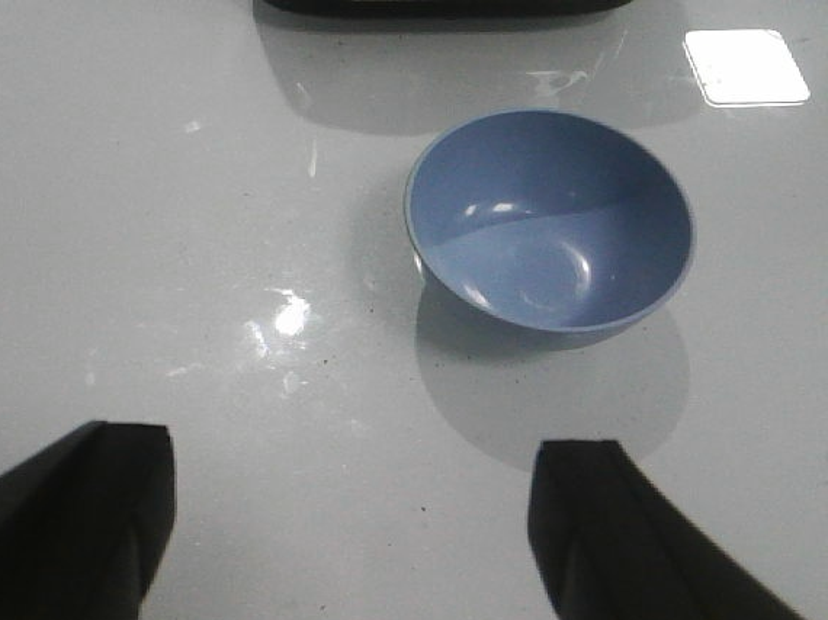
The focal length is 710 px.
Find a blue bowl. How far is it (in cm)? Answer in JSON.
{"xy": [542, 214], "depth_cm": 39.7}
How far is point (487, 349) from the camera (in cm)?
36.1
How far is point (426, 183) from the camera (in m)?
0.36
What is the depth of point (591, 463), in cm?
10.1
